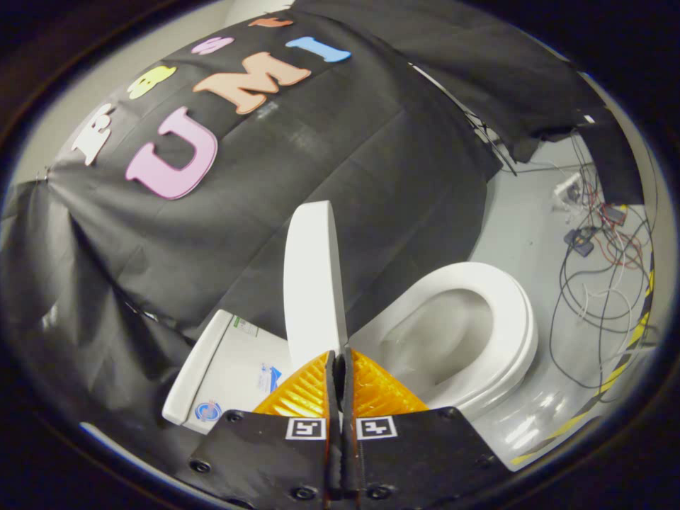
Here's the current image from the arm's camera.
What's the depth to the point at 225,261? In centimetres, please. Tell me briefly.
Relative to the camera, the point at 225,261 sits at a depth of 63.9 cm.
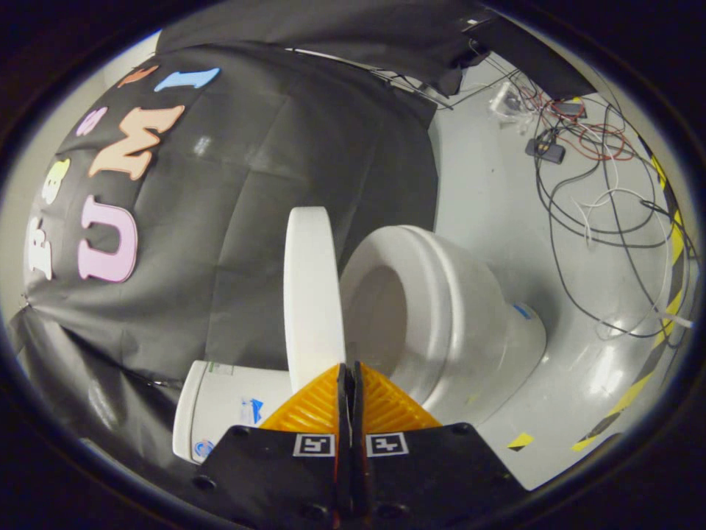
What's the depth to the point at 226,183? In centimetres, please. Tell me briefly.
Relative to the camera, the point at 226,183 sits at a depth of 59.9 cm.
